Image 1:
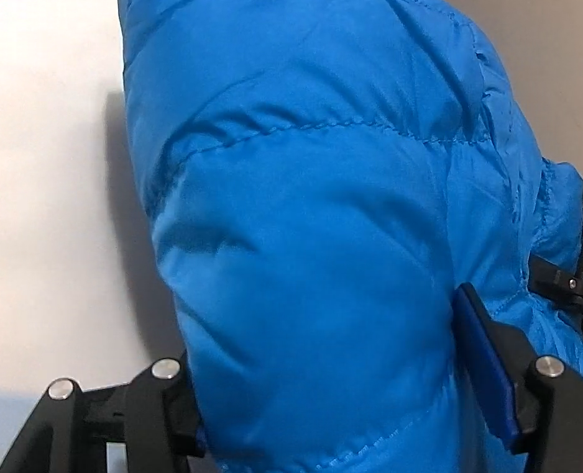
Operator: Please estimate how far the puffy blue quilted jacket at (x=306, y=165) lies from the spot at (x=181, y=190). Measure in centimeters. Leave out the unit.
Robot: 3.0
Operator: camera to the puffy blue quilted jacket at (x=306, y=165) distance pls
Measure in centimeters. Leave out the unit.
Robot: 8.1
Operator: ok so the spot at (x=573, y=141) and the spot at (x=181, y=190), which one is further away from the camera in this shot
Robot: spot at (x=573, y=141)
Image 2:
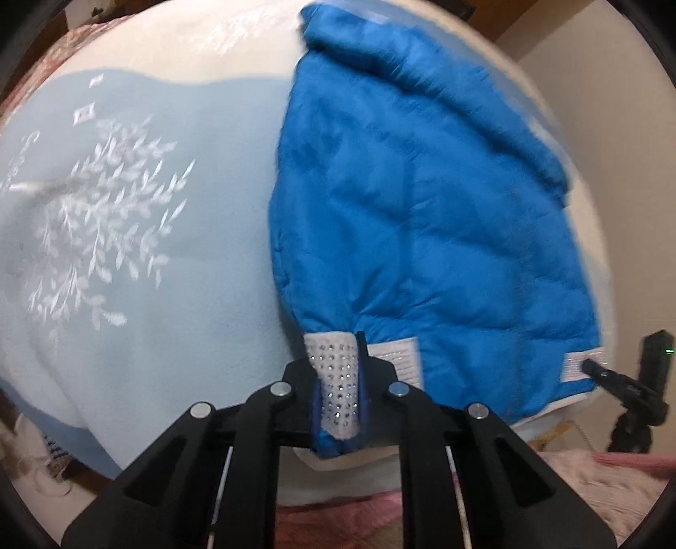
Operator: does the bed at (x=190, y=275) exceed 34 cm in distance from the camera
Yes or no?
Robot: no
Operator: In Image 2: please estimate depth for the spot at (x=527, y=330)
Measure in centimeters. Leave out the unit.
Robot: 18.1
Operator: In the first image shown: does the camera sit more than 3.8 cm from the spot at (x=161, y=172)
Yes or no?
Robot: yes
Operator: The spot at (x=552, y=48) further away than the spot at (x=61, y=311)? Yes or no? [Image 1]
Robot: yes
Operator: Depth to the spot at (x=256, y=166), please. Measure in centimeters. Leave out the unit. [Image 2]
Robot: 16.4
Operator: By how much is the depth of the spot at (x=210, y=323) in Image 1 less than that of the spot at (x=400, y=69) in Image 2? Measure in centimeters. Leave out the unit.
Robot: 10.6
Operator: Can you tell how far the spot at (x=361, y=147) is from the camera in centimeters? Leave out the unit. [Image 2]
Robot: 15.7
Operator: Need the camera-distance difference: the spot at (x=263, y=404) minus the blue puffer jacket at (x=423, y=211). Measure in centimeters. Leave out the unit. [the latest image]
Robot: -10.2
